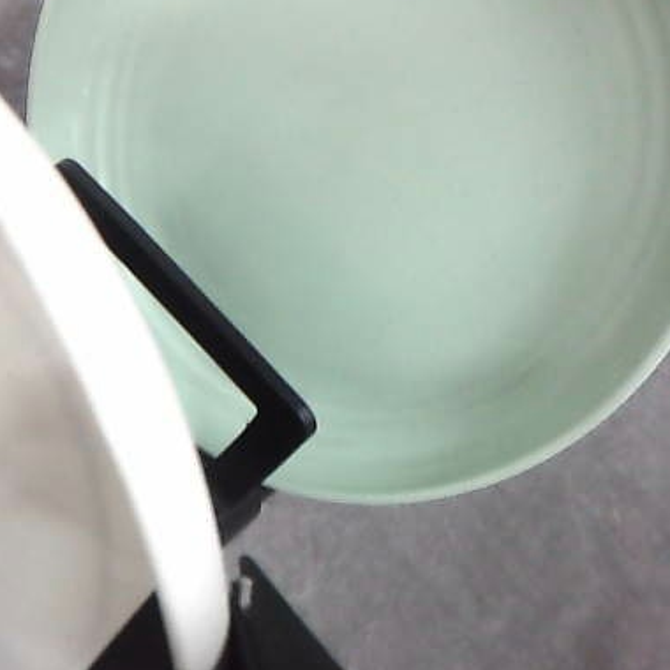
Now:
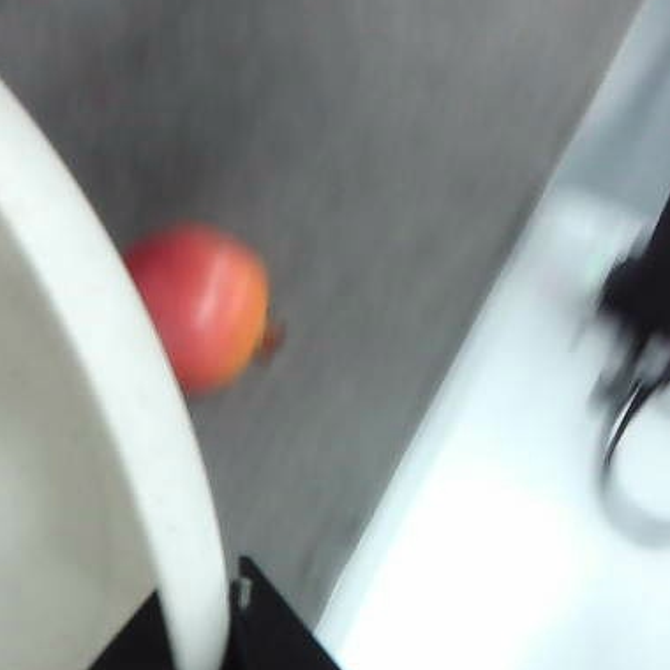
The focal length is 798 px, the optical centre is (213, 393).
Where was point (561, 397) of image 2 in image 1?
out of view
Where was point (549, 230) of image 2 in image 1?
out of view
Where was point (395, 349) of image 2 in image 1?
out of view
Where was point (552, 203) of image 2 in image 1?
out of view
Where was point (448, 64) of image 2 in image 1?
out of view
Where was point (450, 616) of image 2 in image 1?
out of view
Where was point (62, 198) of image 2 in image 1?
moved
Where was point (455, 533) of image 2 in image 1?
out of view
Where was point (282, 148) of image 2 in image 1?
out of view
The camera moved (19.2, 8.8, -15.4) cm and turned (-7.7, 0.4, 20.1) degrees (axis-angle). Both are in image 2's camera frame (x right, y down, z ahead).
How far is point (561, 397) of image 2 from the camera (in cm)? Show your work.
Same point in image 1: out of view, so can't triangulate
Estimated depth: about 44.7 cm
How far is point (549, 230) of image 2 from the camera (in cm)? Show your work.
Same point in image 1: out of view, so can't triangulate
Estimated depth: about 47.9 cm
